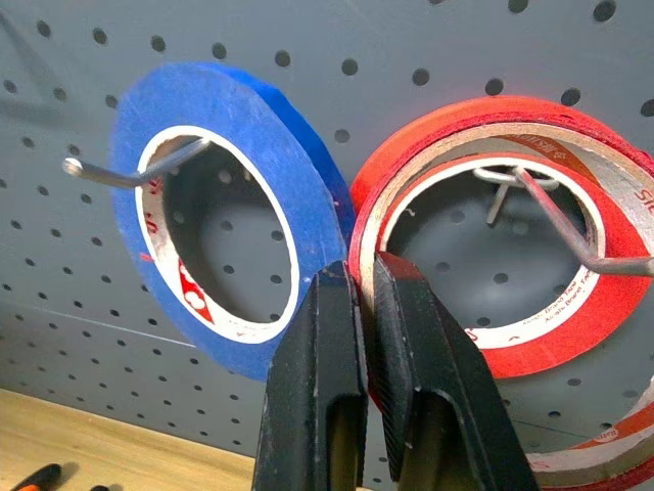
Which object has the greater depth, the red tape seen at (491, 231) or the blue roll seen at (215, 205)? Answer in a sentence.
In terms of distance to the camera, between the red tape seen at (491, 231) and the blue roll seen at (215, 205) the larger belongs to the blue roll.

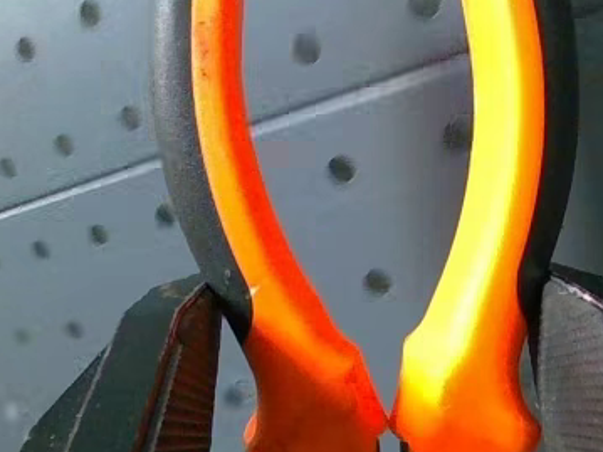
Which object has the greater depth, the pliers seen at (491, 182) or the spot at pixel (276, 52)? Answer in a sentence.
In terms of distance to the camera, between the pliers seen at (491, 182) and the spot at pixel (276, 52) the larger belongs to the spot at pixel (276, 52).

